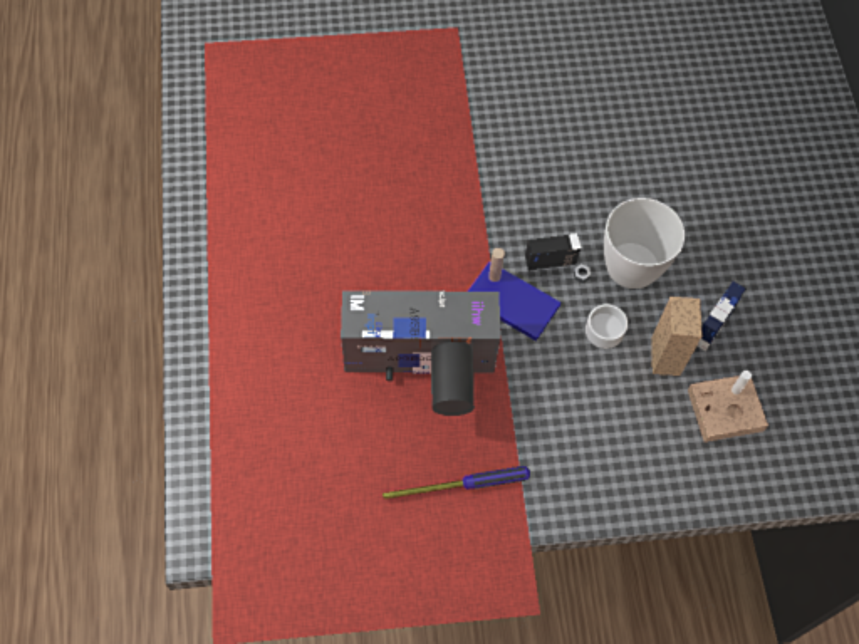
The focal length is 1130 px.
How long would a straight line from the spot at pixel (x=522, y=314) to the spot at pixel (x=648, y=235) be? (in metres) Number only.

0.165

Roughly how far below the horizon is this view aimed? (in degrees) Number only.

64

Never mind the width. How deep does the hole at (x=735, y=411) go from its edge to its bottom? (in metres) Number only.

0.007

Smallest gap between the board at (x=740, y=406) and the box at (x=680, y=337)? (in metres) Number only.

0.017

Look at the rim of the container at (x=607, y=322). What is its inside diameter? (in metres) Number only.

0.036

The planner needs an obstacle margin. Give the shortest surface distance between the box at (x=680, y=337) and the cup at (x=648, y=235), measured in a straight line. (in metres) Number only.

0.047

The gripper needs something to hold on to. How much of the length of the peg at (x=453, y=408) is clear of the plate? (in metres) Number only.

0.060

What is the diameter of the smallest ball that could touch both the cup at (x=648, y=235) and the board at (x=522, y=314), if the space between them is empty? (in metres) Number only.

0.062

